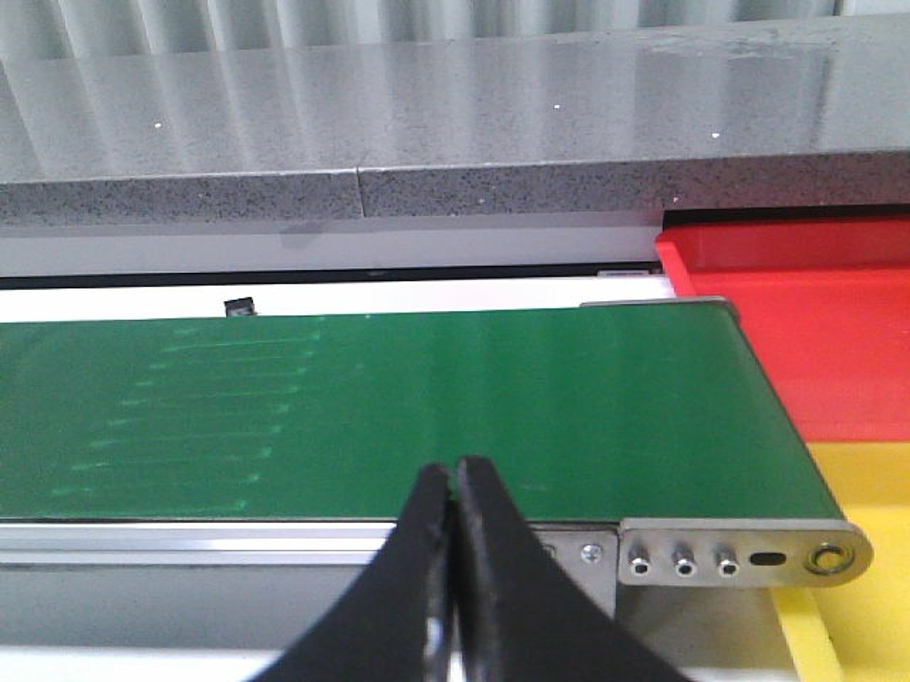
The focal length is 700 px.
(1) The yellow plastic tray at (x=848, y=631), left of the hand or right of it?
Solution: Right
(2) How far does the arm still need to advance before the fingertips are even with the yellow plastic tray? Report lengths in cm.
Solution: 11.4 cm
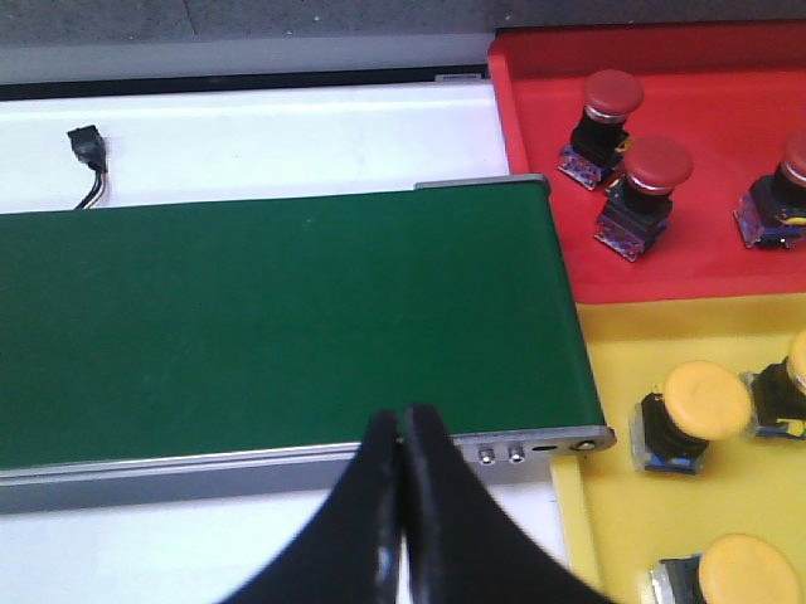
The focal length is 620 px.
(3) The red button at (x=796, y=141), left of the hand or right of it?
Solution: Right
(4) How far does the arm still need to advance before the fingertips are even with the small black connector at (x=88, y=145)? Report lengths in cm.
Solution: 37.0 cm
